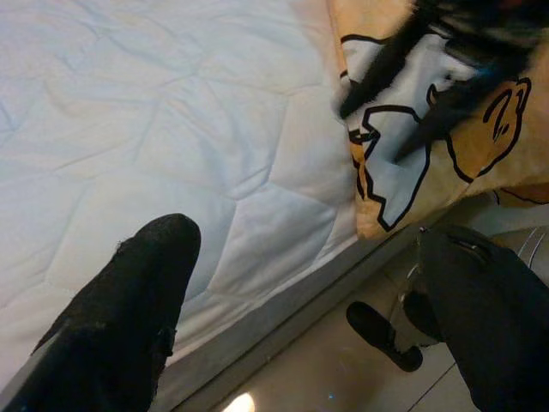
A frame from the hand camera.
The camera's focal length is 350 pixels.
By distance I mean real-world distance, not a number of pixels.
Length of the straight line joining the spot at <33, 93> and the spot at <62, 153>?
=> roughly 8.1 centimetres
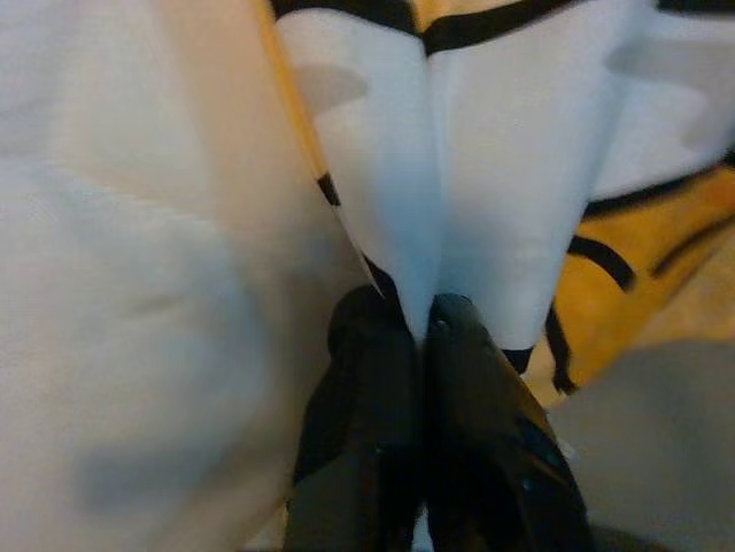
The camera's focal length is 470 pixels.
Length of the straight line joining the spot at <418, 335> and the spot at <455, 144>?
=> roughly 3.3 centimetres
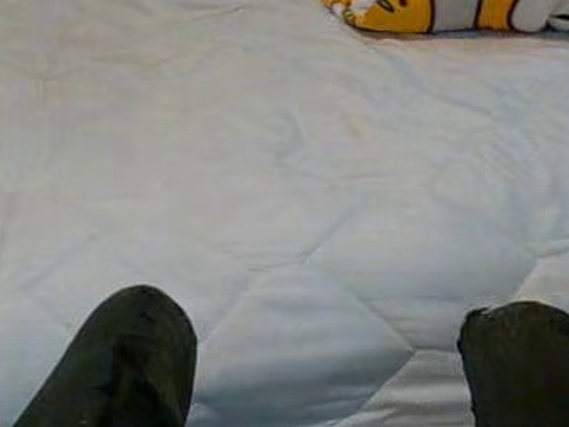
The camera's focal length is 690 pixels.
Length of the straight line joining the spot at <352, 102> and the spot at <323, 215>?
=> roughly 17.0 centimetres
